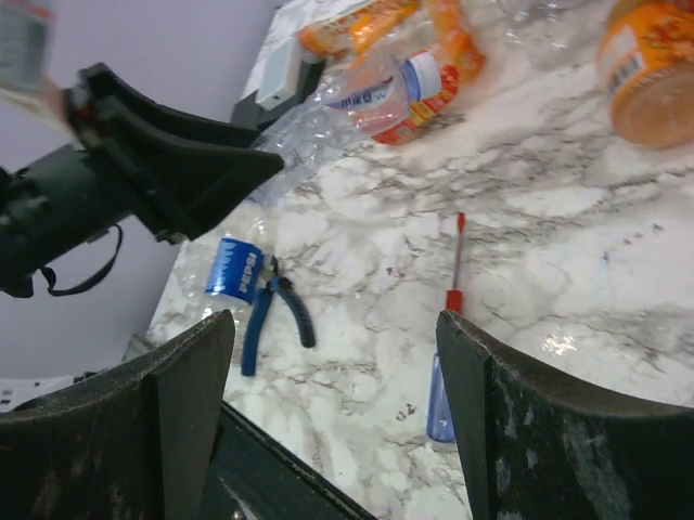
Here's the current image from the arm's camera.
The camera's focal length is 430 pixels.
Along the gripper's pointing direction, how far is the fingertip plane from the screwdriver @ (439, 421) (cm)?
3.5 centimetres

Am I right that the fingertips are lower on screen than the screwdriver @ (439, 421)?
no

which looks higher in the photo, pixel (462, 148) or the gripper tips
pixel (462, 148)

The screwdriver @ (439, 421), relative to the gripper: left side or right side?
right

